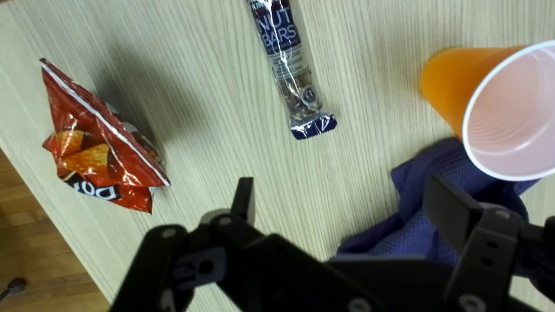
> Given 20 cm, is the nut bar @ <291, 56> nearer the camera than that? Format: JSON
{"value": false}
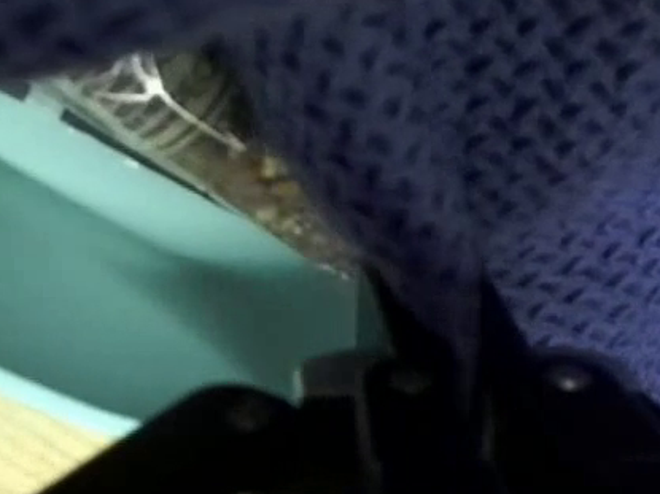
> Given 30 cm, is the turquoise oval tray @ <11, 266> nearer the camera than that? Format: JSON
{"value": true}
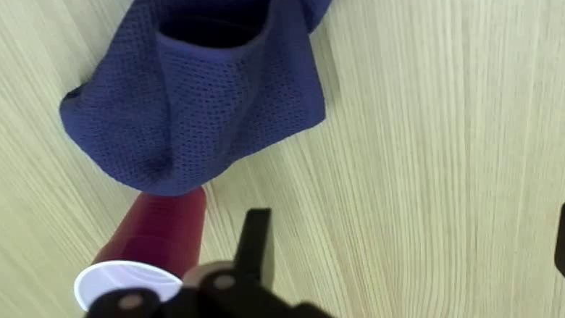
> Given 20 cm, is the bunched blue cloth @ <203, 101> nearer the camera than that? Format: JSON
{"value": false}
